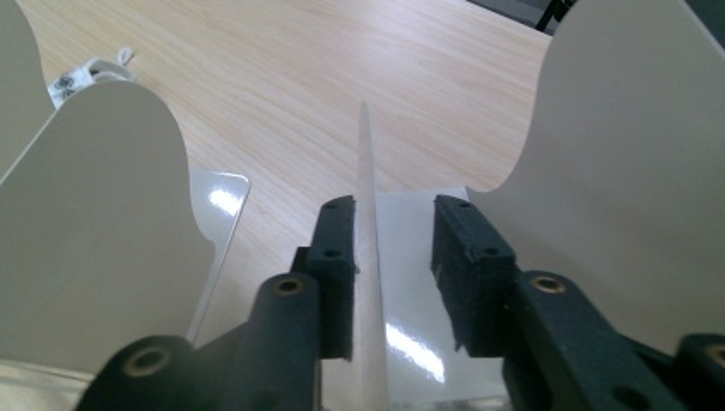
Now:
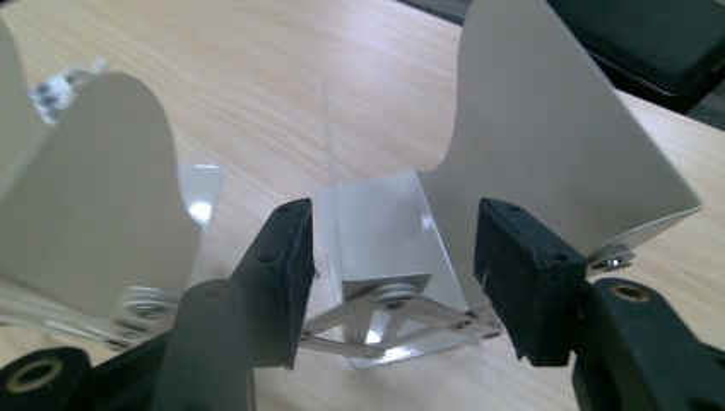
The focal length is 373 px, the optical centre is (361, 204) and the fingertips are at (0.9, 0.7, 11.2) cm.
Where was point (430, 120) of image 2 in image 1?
[478, 123]
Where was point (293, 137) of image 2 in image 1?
[328, 138]
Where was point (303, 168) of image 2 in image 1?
[340, 173]
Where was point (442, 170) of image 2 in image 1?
[503, 189]
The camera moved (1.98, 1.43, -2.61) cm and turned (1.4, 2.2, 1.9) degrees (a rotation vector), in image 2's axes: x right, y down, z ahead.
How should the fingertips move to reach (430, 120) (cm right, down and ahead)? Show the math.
In image 1: (478, 123)
Lens distortion: small
Without the rotation = (478, 123) rotated by (-1.4, -2.2, -1.9) degrees = (459, 130)
Parallax in x = 459 - 430 = 29 px
Pixels from centre = 459 - 361 = 98 px
Depth = (focal length × move right - pixels from centre × move ahead) / parallax = (373 × 1.98 - 98 × (-2.61)) / 29 = (738.54 - (-255.78)) / 29 = 994.32 / 29 = 34.3 cm
Right of the camera = (x - centre x) × depth / focal length = (430 - 361) × 34.3 / 373 = 6.3 cm
Down from the camera = (y - centre y) × depth / focal length = (120 - 204) × 34.3 / 373 = -7.7 cm
From the fingertips = (right, down, depth) - fingertips = (6.3, -7.7, 34.3) - (0.9, 0.7, 11.2) = (5.4, -8.4, 23.1) cm
If I closed now, would that point be between the fingertips? no
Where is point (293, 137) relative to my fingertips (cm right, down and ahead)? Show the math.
In image 1: (328, 138)
Lens distortion: small
Without the rotation = (328, 138) rotated by (-1.4, -2.2, -1.9) degrees = (312, 148)
Parallax in x = 312 - 293 = 19 px
Pixels from centre = 312 - 361 = -49 px
Depth = (focal length × move right - pixels from centre × move ahead) / parallax = (373 × 1.98 - (-49) × (-2.61)) / 19 = (738.54 - 127.89) / 19 = 610.65 / 19 = 32.1 cm
Right of the camera = (x - centre x) × depth / focal length = (293 - 361) × 32.1 / 373 = -5.9 cm
Down from the camera = (y - centre y) × depth / focal length = (137 - 204) × 32.1 / 373 = -5.8 cm
From the fingertips = (right, down, depth) - fingertips = (-5.9, -5.8, 32.1) - (0.9, 0.7, 11.2) = (-6.8, -6.5, 20.9) cm
If I closed now, would that point be between the fingertips? no
